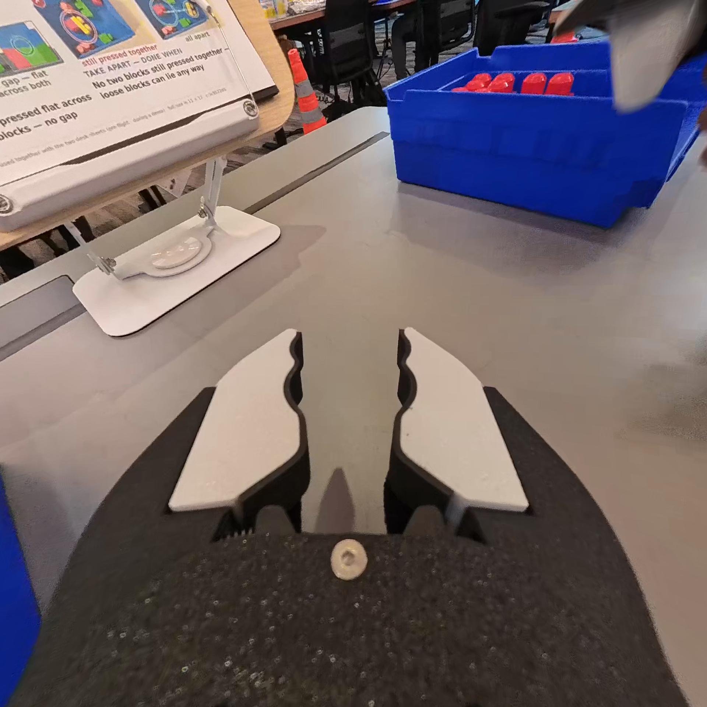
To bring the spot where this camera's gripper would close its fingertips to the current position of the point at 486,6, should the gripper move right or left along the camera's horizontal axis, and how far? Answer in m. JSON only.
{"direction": "right", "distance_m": 0.681}

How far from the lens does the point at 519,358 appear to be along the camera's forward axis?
0.718 feet

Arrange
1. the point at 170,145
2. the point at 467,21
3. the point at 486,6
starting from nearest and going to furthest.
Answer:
the point at 170,145 → the point at 486,6 → the point at 467,21

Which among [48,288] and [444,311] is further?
[48,288]

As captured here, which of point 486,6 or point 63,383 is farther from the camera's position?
point 486,6

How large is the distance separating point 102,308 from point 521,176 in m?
0.473

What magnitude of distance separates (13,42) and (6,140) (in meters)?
0.062

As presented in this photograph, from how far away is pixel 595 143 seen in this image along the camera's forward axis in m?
0.255

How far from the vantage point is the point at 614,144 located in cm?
24.8

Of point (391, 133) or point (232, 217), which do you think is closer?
point (391, 133)

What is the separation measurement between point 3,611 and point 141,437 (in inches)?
3.94

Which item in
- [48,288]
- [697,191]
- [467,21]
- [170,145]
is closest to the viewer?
[170,145]

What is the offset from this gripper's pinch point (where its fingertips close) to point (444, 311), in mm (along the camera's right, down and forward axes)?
(80, -27, 115)

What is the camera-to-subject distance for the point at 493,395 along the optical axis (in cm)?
8.9

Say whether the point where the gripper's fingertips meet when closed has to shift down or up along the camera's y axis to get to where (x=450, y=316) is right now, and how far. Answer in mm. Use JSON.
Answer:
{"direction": "up", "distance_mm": 22}

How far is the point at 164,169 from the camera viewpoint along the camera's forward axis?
0.241 m

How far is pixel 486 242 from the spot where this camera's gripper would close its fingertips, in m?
0.241

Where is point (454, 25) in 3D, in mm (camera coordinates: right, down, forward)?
(908, -2931, 2655)

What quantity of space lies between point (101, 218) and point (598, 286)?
3181 mm

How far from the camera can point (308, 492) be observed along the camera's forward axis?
0.181 meters

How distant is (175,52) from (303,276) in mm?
198

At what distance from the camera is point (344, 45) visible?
7.484 feet

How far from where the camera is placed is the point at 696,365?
19.6 centimetres

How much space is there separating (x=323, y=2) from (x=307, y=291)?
3075mm

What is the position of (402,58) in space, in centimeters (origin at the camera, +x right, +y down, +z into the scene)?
(47.4, -286.6, 288.4)

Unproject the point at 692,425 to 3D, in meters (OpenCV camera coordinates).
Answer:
(0.200, 0.042, 0.175)

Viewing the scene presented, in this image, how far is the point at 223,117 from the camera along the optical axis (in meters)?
0.243
